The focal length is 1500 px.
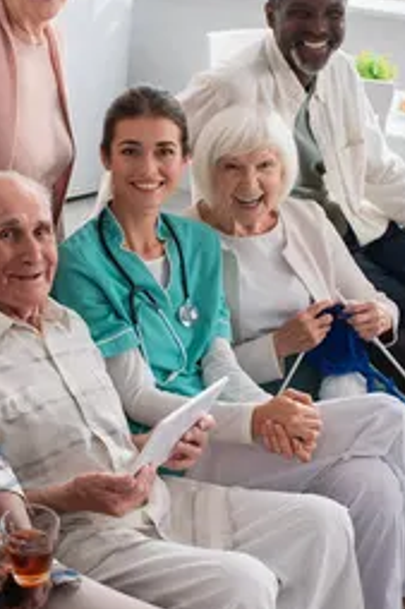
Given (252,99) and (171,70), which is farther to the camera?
(171,70)

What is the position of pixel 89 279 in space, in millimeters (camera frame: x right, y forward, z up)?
(-188, 2515, 42)

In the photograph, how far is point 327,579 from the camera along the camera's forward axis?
2422mm

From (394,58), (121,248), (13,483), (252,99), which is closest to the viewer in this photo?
(13,483)

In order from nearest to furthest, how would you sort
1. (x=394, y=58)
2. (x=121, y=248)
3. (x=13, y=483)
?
(x=13, y=483) → (x=121, y=248) → (x=394, y=58)

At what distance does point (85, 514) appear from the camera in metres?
2.31

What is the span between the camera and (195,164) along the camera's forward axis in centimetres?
288

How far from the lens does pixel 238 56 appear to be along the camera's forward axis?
320cm

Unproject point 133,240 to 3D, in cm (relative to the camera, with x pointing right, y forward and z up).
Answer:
(-12, 262, 11)

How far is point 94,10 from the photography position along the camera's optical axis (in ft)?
19.8

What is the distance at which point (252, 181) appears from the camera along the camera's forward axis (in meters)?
2.83

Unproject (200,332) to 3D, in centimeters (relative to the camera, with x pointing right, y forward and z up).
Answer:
(0, 270, -5)

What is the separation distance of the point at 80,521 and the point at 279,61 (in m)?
1.27

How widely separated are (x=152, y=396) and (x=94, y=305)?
0.59 ft

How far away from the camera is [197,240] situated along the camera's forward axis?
107 inches

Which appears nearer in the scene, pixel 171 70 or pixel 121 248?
pixel 121 248

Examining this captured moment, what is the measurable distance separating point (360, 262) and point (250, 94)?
1.83ft

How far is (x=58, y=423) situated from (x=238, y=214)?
2.35 ft

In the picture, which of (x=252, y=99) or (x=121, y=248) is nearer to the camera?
(x=121, y=248)

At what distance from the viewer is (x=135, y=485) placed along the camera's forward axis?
2.20 metres

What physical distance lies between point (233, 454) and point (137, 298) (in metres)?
0.33

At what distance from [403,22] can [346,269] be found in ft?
9.90

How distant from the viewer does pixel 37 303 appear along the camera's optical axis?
7.74ft
